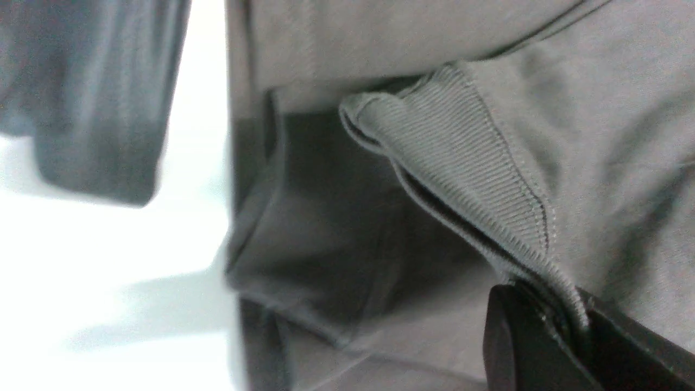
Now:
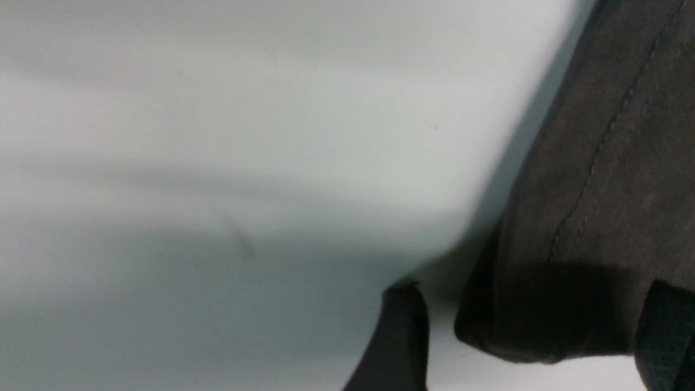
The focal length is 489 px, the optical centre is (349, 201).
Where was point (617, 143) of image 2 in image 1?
out of view
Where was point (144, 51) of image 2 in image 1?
out of view
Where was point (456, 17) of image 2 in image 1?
out of view
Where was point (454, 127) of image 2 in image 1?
out of view
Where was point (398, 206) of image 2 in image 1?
out of view
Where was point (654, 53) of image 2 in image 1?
out of view
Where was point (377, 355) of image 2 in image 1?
on the gripper
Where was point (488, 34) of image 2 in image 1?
out of view
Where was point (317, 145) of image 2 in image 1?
out of view
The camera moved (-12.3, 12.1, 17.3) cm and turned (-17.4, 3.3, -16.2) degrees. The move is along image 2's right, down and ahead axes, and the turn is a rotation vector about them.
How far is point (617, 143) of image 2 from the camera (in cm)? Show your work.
Match in image 1: out of view, so can't triangulate
Estimated depth ~ 9.8 cm
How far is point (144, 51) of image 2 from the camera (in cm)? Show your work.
Match in image 1: out of view, so can't triangulate
Estimated depth ~ 7.2 cm
